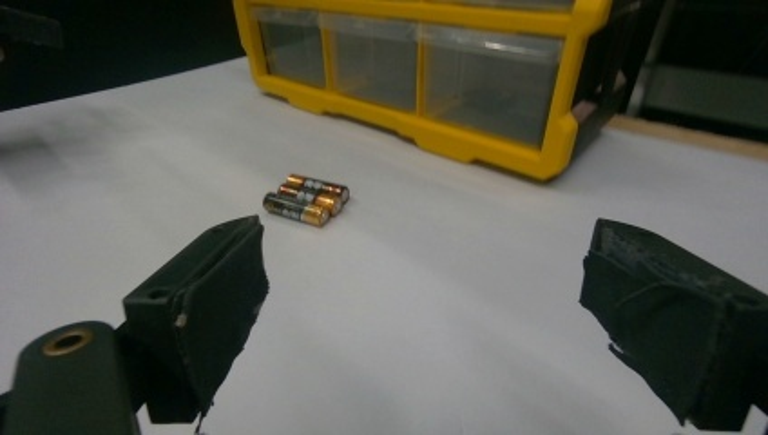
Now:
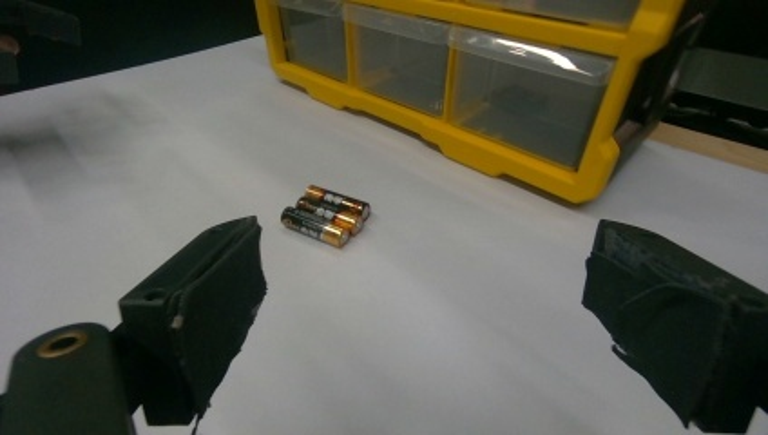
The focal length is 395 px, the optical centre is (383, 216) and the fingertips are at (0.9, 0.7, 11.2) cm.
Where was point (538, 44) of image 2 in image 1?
[497, 33]
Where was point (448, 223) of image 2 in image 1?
[424, 203]
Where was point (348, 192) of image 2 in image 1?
[327, 178]
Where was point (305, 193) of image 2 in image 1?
[286, 181]
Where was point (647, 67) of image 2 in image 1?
[594, 52]
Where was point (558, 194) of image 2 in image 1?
[527, 173]
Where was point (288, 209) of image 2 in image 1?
[270, 194]
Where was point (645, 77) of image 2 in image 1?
[594, 64]
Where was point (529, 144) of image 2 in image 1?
[497, 129]
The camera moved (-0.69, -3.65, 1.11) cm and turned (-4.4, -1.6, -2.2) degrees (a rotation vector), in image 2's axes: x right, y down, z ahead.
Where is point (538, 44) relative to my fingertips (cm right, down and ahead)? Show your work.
Same point in image 1: (497, 33)
Lens distortion: small
Without the rotation = (497, 33) rotated by (4.4, 1.6, 2.2) degrees = (522, -2)
Disparity in y = -2 - 44 = -46 px
Pixels from centre = -2 - 216 = -218 px
Depth = (focal length * move down - pixels from centre * move ahead) / disparity = (395 * (-3.65) - (-218) * 1.11) / (-46) = (-1441.75 - (-241.98)) / (-46) = -1199.77 / (-46) = 26.1 cm
Right of the camera ≈ 10.4 cm
Down from the camera ≈ -11.5 cm
Offset = (right, down, depth) - fingertips = (10.4, -11.5, 26.1) - (0.9, 0.7, 11.2) = (9.5, -12.2, 14.9) cm
Would the fingertips close on that exact spot? no
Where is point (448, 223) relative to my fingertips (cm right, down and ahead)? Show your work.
Same point in image 1: (424, 203)
Lens distortion: small
Without the rotation = (424, 203) rotated by (4.4, 1.6, 2.2) degrees = (436, 174)
Disparity in y = 174 - 223 = -49 px
Pixels from centre = 174 - 216 = -42 px
Depth = (focal length * move down - pixels from centre * move ahead) / disparity = (395 * (-3.65) - (-42) * 1.11) / (-49) = (-1441.75 - (-46.62)) / (-49) = -1395.13 / (-49) = 28.5 cm
Right of the camera = (x - centre x) * depth / focal length = (448 - 383) * 28.5 / 395 = 4.7 cm
Down from the camera = (y - centre y) * depth / focal length = (223 - 216) * 28.5 / 395 = 0.5 cm
Offset = (right, down, depth) - fingertips = (4.7, 0.5, 28.5) - (0.9, 0.7, 11.2) = (3.8, -0.2, 17.3) cm
Would the fingertips close on that exact spot? no
